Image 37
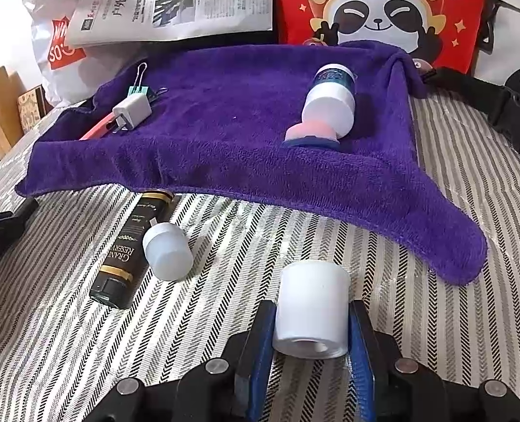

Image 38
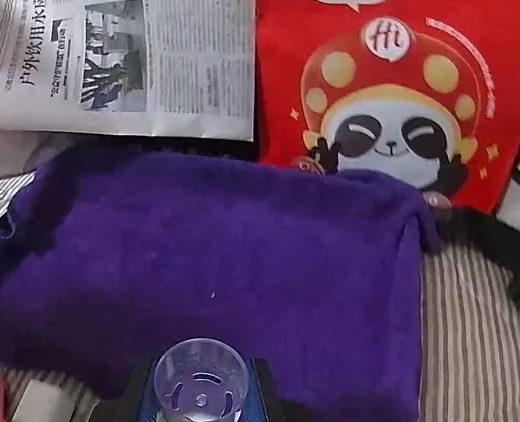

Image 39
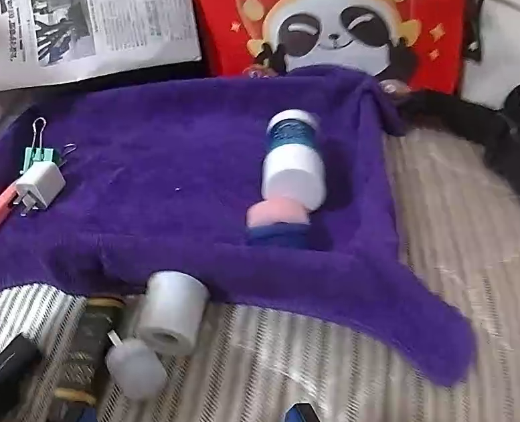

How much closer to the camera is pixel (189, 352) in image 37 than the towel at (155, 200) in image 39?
0.159 meters
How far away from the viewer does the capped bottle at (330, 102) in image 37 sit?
Approximately 0.183 meters
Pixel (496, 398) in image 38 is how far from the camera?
Approximately 0.213 meters
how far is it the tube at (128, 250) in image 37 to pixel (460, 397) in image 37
Approximately 0.163 meters
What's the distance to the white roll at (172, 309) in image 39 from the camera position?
Approximately 0.179 meters
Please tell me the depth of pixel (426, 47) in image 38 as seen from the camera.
Approximately 0.267 meters
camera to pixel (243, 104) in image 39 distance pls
Approximately 0.349 meters
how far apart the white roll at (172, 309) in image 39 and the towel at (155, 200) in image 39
Approximately 0.117 meters
